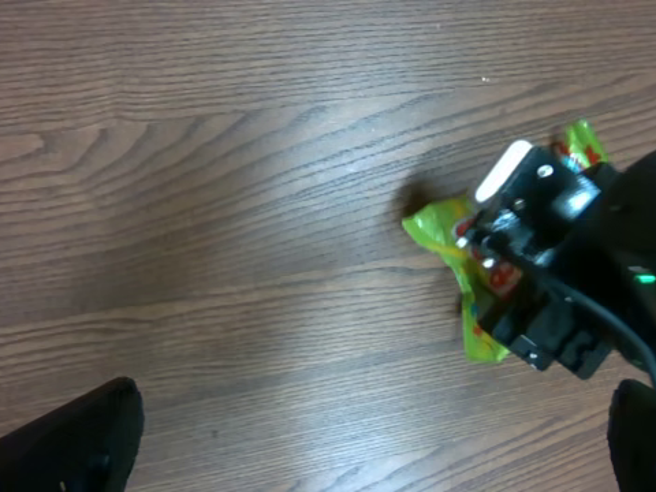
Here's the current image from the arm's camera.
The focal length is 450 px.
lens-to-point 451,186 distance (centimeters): 34
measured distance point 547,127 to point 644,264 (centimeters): 24
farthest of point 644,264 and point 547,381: point 547,381
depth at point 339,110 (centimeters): 32
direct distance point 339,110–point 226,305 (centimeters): 16
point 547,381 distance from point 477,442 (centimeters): 8
